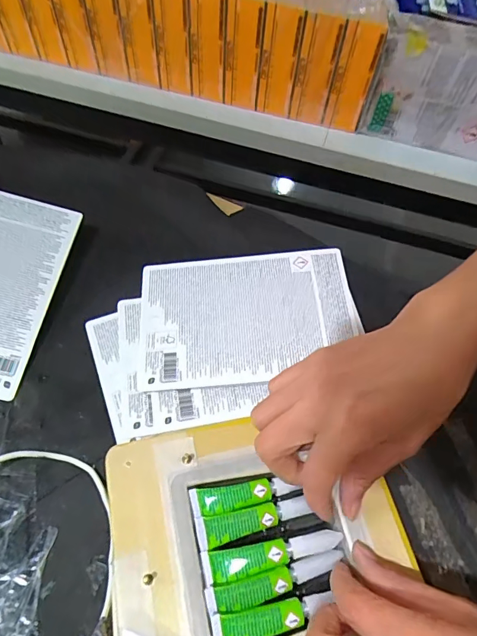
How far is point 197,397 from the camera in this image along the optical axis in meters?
0.321

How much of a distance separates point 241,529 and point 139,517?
0.196 feet

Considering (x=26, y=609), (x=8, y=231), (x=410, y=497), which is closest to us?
(x=26, y=609)

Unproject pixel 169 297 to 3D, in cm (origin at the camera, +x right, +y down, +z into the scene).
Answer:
(-5.6, -1.7, 35.9)

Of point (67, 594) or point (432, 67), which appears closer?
point (67, 594)

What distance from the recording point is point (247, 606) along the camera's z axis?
236 millimetres

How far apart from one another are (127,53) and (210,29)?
109 millimetres

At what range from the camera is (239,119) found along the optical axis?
0.497 m

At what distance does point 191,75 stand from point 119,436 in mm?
405

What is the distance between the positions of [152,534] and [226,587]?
5.0cm

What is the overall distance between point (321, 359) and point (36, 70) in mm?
507

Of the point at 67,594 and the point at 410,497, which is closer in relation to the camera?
the point at 67,594

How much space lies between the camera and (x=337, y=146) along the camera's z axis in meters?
0.487

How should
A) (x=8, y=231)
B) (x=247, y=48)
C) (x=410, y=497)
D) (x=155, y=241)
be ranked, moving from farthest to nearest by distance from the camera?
(x=247, y=48) > (x=155, y=241) > (x=8, y=231) > (x=410, y=497)

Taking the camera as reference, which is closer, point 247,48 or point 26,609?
point 26,609

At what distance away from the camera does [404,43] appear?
41.7 cm

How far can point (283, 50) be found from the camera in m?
0.459

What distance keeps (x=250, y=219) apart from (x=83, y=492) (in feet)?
0.952

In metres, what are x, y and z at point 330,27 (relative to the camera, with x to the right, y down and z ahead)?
(0.086, -0.271, 0.409)

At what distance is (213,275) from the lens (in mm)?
370

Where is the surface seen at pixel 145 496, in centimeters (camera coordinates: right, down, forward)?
(-5.6, 10.7, 26.2)

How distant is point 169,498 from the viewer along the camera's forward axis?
263 millimetres

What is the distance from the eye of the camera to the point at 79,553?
0.277 m
